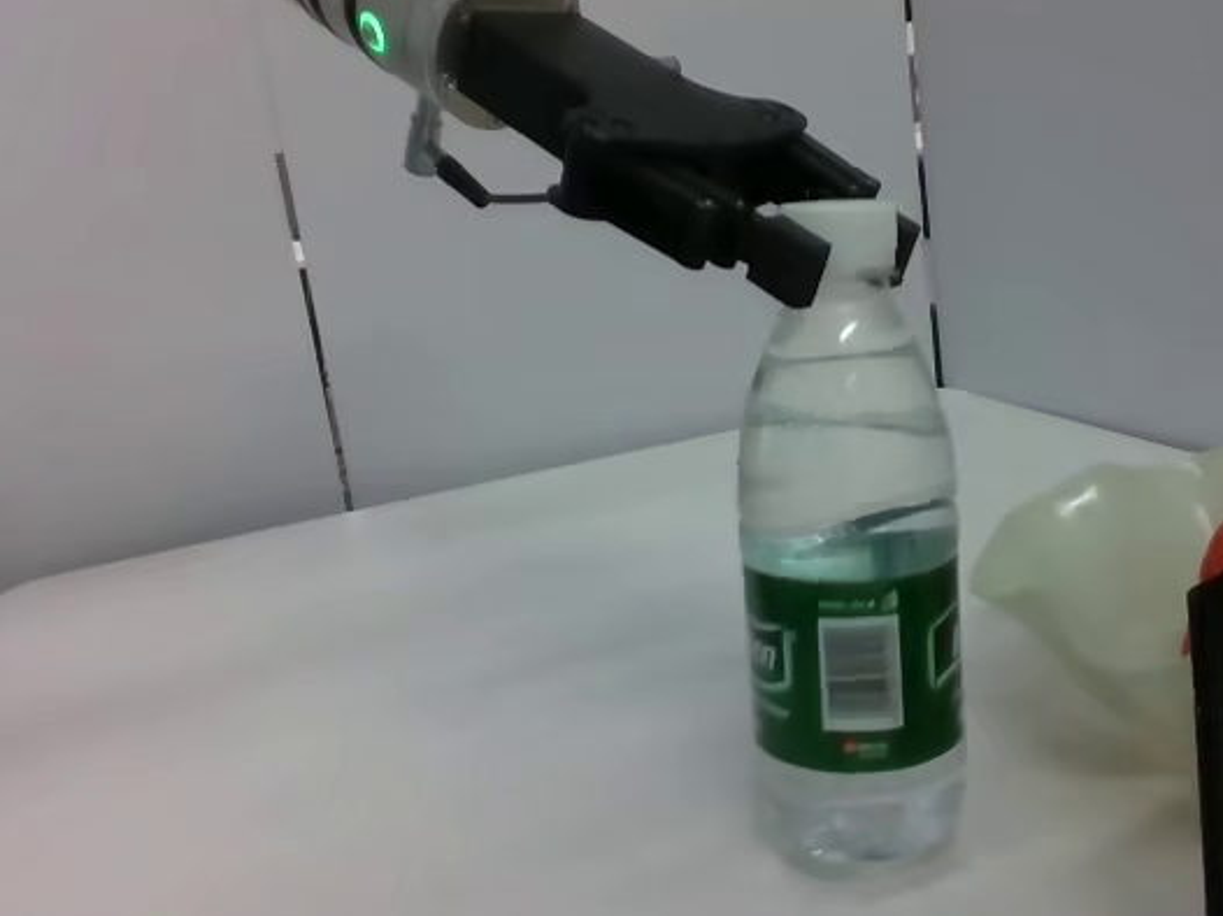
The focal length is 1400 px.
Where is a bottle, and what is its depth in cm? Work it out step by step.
Position in the image: (849, 640)
Opposite edges: (838, 202), (859, 869)
Size in the image = √((859 − 838)² + (869 − 202)²) = 667 px
Actual size ≈ 18.5 cm
Distance = focal length × actual size / size in the image = 1400 × 18.5 / 667 = 38.8 cm
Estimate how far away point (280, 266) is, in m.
0.823
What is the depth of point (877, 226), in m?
0.369
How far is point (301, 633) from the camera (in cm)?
64.1
